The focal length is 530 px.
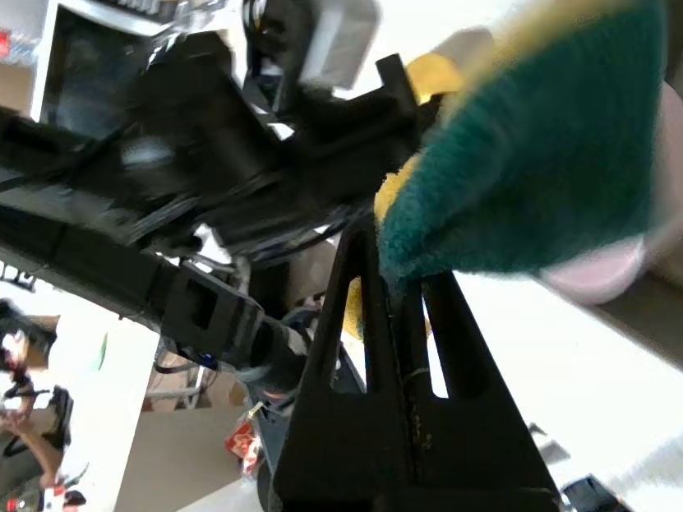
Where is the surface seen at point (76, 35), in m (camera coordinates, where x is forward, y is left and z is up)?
(1.091, 0.556, 0.460)

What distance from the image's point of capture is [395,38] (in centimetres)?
62.5

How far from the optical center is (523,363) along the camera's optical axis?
42.8cm

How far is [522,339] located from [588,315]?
62 millimetres

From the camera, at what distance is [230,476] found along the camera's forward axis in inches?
76.13

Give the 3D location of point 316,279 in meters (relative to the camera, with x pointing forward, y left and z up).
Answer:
(2.158, 0.103, -0.094)

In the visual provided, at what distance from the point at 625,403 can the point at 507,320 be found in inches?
4.43

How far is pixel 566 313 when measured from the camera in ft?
1.313

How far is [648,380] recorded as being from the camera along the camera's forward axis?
1.134 feet

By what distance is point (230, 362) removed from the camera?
0.562m

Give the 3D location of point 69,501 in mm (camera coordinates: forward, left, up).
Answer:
(1484, 778, -702)

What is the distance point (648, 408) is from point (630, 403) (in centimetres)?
1.1

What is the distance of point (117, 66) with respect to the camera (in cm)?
115.7

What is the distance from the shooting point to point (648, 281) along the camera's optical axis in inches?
20.93

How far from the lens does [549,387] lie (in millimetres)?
406
